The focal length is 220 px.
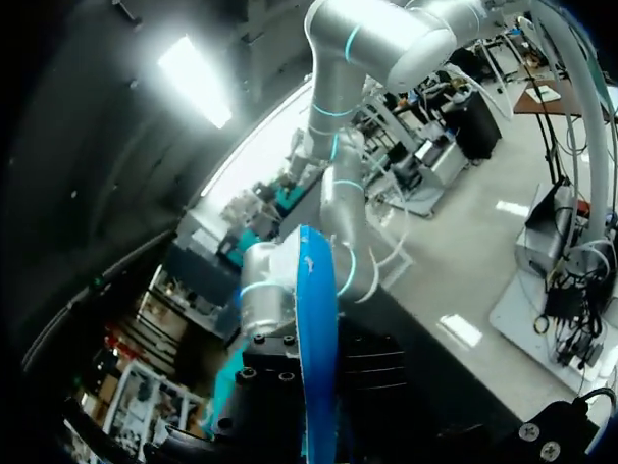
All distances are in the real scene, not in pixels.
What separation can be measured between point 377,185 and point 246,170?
136.09 inches

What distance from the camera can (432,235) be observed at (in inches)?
58.76

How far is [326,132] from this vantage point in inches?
17.37

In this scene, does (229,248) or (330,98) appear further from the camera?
(229,248)

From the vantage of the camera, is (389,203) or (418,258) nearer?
(418,258)

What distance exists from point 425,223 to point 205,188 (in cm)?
507.3

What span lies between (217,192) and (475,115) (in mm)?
5398

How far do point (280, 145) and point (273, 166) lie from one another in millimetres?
558

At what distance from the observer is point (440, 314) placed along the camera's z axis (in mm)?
1031

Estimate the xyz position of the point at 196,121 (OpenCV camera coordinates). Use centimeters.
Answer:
(-213.0, -206.5, 325.8)

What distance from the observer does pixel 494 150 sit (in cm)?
135.5

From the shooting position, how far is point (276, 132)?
481.4 centimetres

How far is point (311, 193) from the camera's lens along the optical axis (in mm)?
2259

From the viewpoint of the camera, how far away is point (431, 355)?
1.036 feet

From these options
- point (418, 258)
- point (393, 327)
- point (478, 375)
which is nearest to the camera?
point (393, 327)

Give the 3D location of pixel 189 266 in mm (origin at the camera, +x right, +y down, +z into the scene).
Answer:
(-1064, 294, 1684)

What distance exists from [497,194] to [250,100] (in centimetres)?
466.1

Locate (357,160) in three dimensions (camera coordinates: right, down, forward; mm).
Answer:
(116, -174, 495)

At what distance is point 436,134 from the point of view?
167.7cm

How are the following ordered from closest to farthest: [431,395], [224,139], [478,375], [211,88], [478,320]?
[431,395], [478,375], [478,320], [211,88], [224,139]

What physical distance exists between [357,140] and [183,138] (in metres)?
4.090

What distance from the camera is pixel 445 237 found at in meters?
1.375

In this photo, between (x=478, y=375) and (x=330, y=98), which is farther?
(x=478, y=375)
